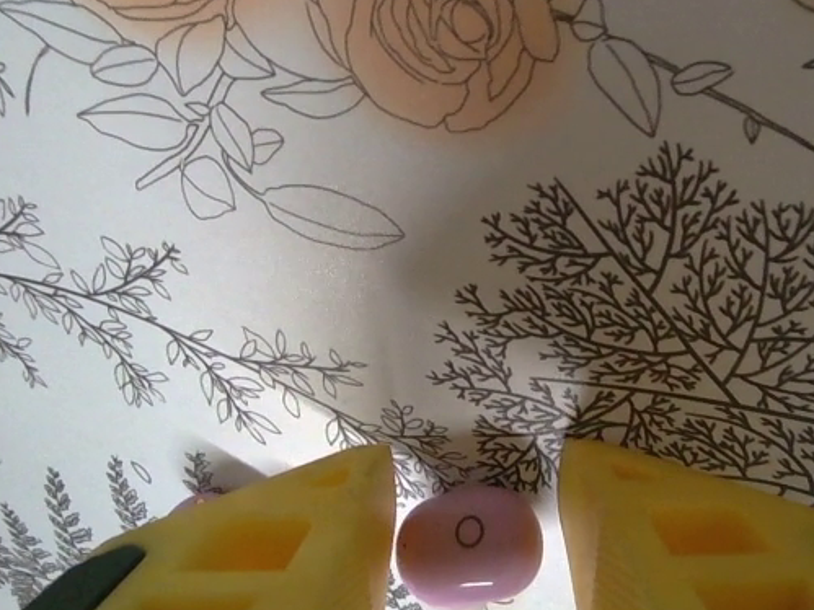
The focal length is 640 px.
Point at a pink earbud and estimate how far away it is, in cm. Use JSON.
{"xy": [468, 558], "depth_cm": 8.7}
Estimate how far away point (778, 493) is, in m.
0.085
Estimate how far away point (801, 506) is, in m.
0.069
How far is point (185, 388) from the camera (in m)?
0.106
